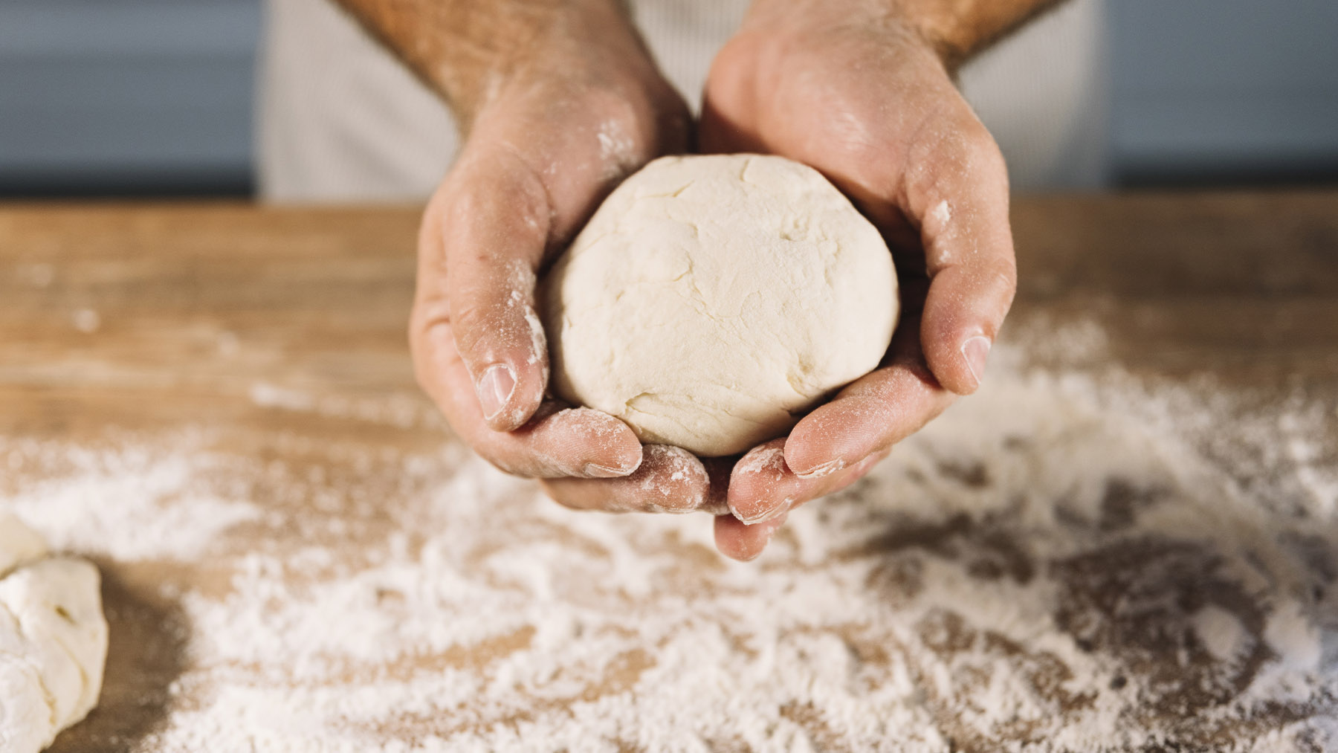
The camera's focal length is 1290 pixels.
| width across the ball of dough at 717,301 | 4.3 inches |
